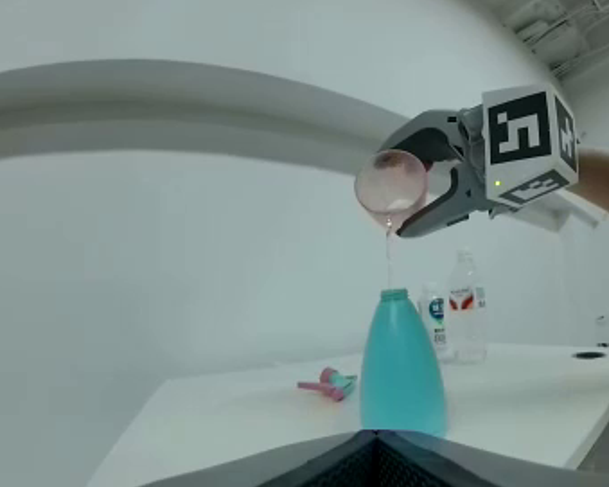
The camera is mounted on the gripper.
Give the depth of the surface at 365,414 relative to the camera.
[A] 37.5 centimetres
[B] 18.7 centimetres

[B] 18.7 centimetres

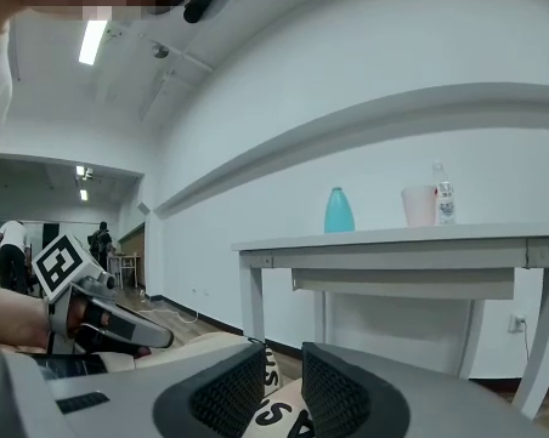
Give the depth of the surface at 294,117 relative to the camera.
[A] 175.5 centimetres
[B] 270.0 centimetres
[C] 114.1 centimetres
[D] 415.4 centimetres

[C] 114.1 centimetres

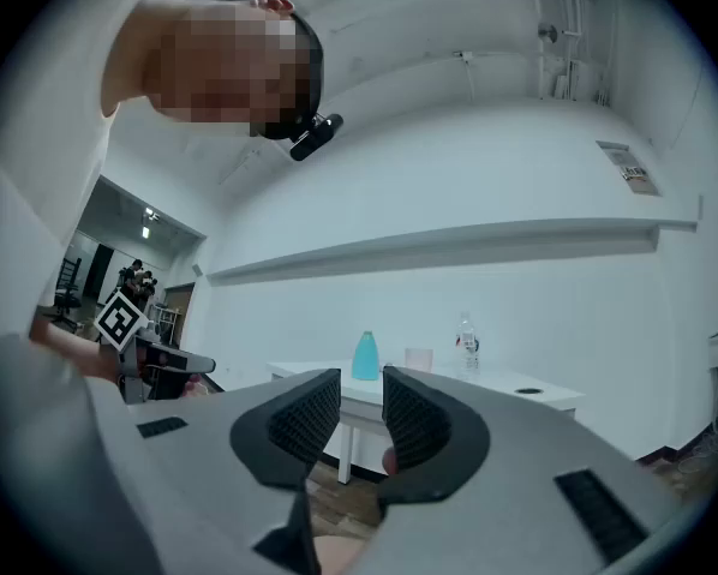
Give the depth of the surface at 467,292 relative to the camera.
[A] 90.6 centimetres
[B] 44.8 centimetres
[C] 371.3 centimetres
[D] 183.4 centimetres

[A] 90.6 centimetres

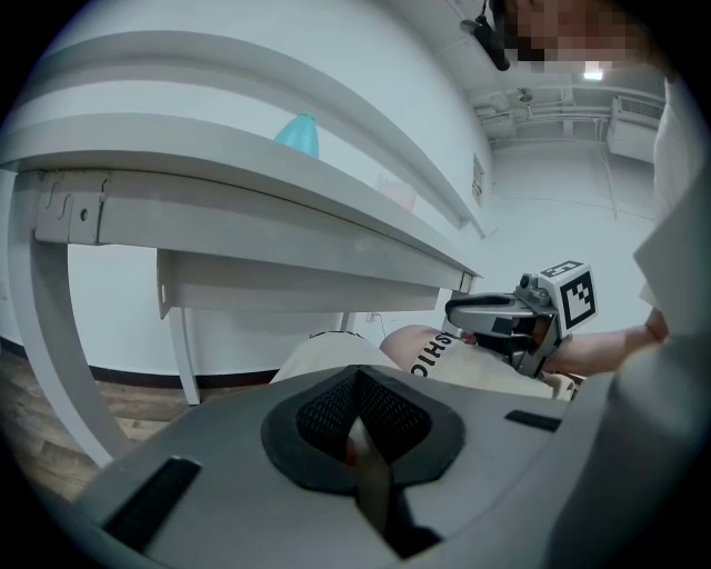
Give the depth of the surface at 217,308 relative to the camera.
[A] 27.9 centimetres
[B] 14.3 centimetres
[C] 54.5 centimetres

[B] 14.3 centimetres

